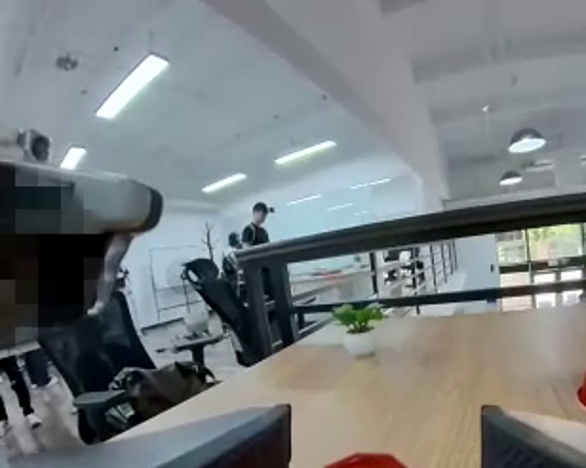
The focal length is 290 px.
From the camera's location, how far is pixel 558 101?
11.684ft

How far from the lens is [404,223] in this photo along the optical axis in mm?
765

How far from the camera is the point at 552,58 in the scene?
2.741 meters

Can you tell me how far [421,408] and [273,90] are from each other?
4640mm

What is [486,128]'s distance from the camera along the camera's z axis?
4.888 meters

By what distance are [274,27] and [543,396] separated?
1803mm

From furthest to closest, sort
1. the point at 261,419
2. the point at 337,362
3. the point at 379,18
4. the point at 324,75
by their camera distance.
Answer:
1. the point at 379,18
2. the point at 324,75
3. the point at 337,362
4. the point at 261,419

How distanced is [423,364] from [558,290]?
503 mm

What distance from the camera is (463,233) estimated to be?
0.664 meters

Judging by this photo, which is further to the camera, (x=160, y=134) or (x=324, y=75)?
(x=160, y=134)

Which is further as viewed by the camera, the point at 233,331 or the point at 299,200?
the point at 299,200

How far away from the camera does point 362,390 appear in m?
0.332

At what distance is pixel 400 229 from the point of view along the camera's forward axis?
2.510 feet

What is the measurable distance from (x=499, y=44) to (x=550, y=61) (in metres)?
0.915

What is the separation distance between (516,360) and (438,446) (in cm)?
20.4

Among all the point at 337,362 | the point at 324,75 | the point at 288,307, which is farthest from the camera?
the point at 324,75

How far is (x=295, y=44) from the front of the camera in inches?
61.76

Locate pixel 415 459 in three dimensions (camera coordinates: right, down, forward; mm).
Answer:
(90, 187, 179)

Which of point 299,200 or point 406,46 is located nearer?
point 406,46

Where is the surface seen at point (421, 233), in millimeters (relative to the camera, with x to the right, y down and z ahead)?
(346, -8, 732)

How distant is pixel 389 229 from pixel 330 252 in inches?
8.38

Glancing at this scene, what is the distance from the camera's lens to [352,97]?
2.170 metres

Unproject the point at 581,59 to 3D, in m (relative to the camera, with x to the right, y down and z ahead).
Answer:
(3.890, -2.824, 2.552)
